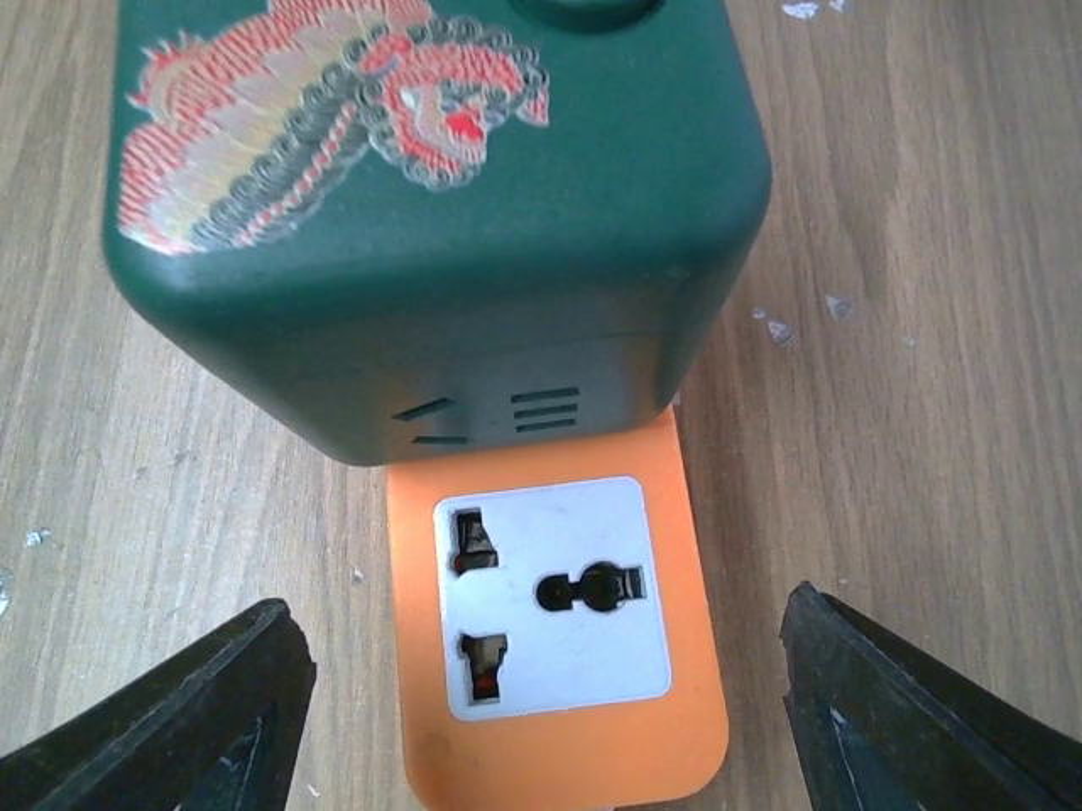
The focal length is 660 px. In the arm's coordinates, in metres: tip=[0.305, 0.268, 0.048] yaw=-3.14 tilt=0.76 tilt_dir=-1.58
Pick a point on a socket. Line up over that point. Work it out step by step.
Socket: pixel (558, 751)
Where the gripper would land: (546, 635)
Offset right in the picture ~ 0.002 m
Offset up in the picture ~ -0.016 m
Picture right, in the arm's axes = (cos(yaw), sin(yaw)) = (cos(-3.14), sin(-3.14)) = (-1.000, -0.002)
Picture up, in the arm's axes = (-sin(yaw), cos(yaw)) = (0.002, -1.000)
Move = offset right * picture right + offset up * picture up = 0.002 * (-1.000, -0.002) + (-0.016) * (0.002, -1.000) = (-0.002, 0.016) m
New position = tip + move = (0.305, 0.268) + (-0.002, 0.016) = (0.303, 0.284) m
Length of the move = sqrt((-0.002)**2 + 0.016**2) = 0.016 m
Lined up before moving (within 0.02 m)? 0.016 < 0.02, so yes
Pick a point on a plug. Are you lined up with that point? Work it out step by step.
Plug: pixel (425, 222)
Where the gripper would land: (546, 635)
Offset right in the picture ~ -0.010 m
Offset up in the picture ~ 0.032 m
Picture right, in the arm's axes = (cos(yaw), sin(yaw)) = (cos(-3.14), sin(-3.14)) = (-1.000, -0.002)
Picture up, in the arm's axes = (-sin(yaw), cos(yaw)) = (0.002, -1.000)
Move = offset right * picture right + offset up * picture up = -0.010 * (-1.000, -0.002) + 0.032 * (0.002, -1.000) = (0.010, -0.032) m
New position = tip + move = (0.305, 0.268) + (0.010, -0.032) = (0.315, 0.236) m
Length of the move = sqrt(0.010**2 + (-0.032)**2) = 0.034 m
Lined up (within 0.02 m)? 0.034 >= 0.02, so no
